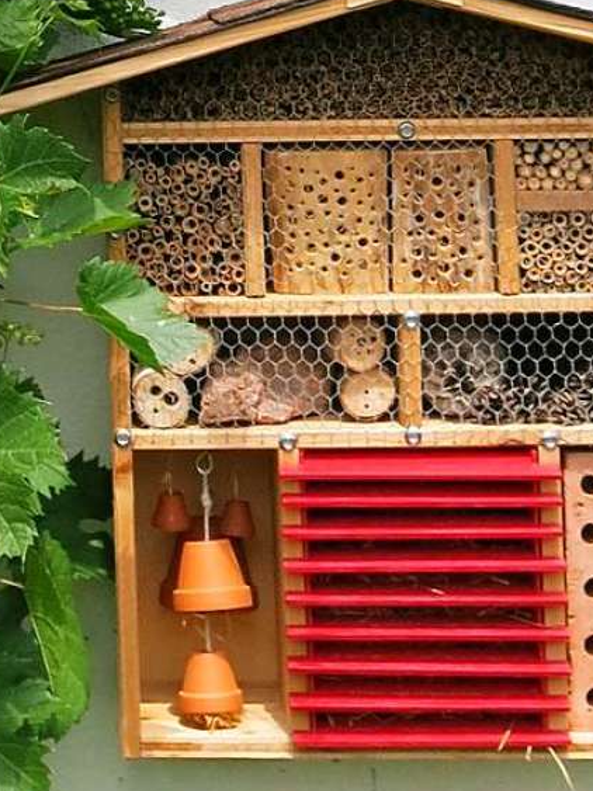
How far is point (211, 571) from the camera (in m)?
2.88
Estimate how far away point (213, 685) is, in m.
2.85
